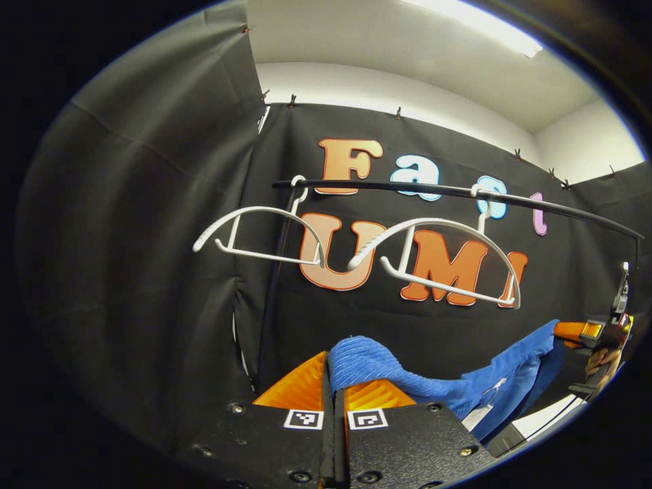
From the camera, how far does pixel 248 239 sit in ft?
2.626

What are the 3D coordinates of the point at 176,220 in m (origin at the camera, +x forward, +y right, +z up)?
(0.491, -0.412, 0.076)

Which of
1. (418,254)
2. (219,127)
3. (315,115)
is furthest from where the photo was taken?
(315,115)

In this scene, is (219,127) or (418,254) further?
(418,254)

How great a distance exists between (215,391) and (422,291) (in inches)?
37.03

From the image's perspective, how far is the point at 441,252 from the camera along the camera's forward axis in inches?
29.43

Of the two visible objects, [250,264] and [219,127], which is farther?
[250,264]

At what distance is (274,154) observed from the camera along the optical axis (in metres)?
0.876

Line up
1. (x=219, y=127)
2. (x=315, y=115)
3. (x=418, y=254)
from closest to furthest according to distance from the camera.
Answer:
(x=219, y=127)
(x=418, y=254)
(x=315, y=115)

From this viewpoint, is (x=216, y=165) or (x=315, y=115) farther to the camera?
(x=315, y=115)

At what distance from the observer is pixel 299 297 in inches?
31.78

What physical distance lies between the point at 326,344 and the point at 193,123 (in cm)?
98.9

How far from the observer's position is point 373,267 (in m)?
0.780

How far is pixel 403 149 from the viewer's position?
0.847 meters

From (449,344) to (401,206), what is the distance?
0.682m

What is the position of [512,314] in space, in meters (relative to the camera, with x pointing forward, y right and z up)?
(0.677, 0.859, -0.367)

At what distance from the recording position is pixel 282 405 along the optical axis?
0.069 meters

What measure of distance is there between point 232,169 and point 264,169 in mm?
160

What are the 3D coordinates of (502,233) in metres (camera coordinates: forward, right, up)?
(0.717, 0.770, 0.059)

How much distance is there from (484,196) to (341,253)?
577 millimetres

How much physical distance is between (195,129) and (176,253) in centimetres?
40.8

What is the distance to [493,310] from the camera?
0.692m

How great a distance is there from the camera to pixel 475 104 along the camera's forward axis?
1144mm
